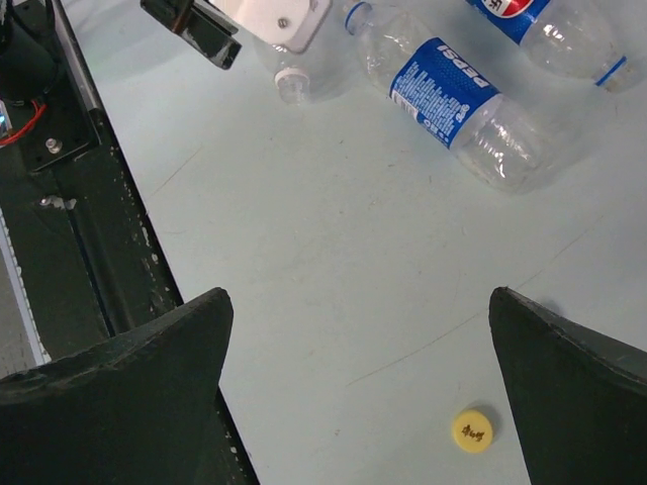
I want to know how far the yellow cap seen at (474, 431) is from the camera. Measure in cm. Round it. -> 32 centimetres
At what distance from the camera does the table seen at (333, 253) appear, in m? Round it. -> 0.38 metres
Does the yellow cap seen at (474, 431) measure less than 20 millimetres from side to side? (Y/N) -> N
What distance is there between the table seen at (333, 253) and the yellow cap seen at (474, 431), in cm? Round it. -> 18 centimetres
